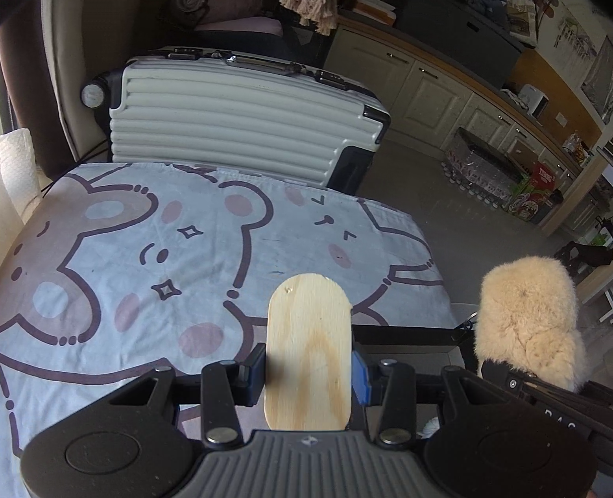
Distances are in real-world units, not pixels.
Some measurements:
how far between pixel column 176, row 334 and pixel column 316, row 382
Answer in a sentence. Measured point to point, pixel column 176, row 334 and pixel column 316, row 382 are 0.220 meters apart.
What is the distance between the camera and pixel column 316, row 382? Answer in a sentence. The photo places pixel column 316, row 382 at a depth of 0.127 meters.
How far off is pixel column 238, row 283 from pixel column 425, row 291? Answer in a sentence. A straight line from pixel column 425, row 291 to pixel column 238, row 283 would be 0.295 meters long.
